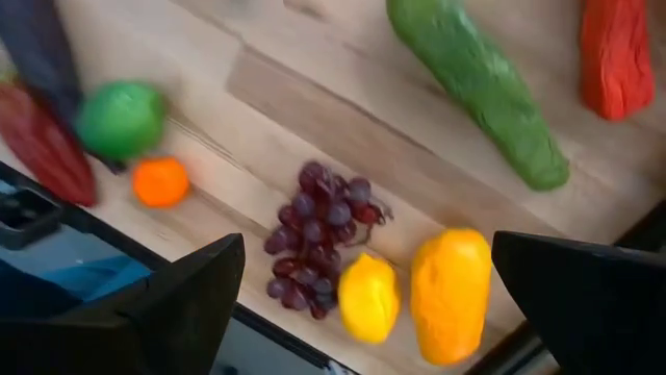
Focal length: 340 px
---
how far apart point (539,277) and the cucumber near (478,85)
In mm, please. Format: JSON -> {"answer_mm": 139}
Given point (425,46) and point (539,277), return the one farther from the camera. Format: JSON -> {"answer": "point (425,46)"}
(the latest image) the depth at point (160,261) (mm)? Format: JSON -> {"answer_mm": 329}
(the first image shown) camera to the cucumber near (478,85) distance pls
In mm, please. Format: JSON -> {"answer_mm": 194}
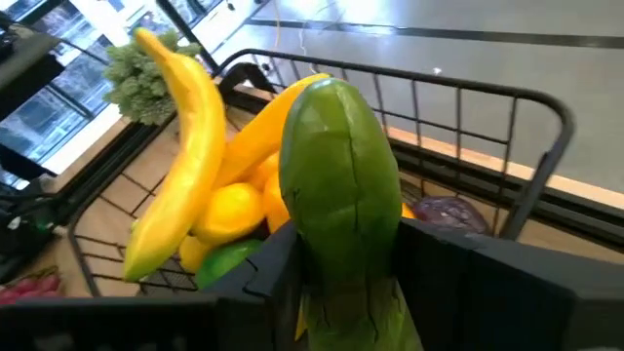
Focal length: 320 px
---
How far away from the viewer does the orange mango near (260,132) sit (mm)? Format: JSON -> {"answer_mm": 269}
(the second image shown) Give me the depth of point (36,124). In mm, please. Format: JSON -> {"answer_mm": 2874}
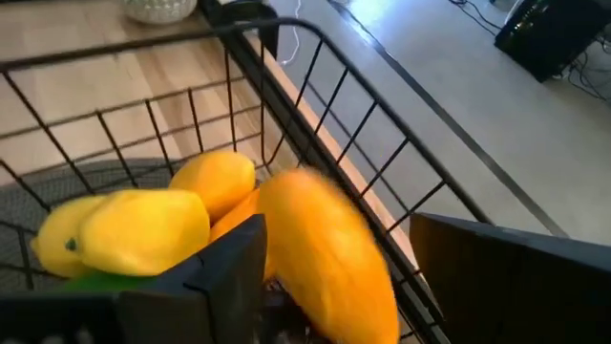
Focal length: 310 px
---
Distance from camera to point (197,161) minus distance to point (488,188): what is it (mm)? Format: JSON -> {"answer_mm": -1213}
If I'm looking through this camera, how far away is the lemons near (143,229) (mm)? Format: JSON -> {"answer_mm": 153}
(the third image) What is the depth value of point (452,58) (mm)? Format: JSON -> {"answer_mm": 1964}
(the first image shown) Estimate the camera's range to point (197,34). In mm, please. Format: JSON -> {"answer_mm": 246}
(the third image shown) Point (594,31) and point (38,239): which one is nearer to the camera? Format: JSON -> {"answer": "point (38,239)"}
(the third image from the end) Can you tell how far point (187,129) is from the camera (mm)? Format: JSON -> {"answer_mm": 276}
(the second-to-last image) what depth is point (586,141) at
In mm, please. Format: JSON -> {"answer_mm": 1091}
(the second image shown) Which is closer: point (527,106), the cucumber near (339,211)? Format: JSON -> {"answer": "cucumber near (339,211)"}
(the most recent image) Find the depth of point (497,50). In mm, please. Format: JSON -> {"answer_mm": 2133}
